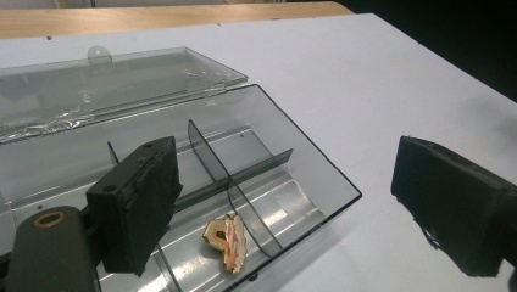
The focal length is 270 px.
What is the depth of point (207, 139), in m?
0.227
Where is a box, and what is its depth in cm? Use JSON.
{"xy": [317, 177], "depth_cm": 20.0}
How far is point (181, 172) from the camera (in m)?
0.201
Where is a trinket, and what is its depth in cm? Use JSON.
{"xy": [226, 240], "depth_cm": 16.8}
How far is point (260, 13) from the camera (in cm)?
48.3
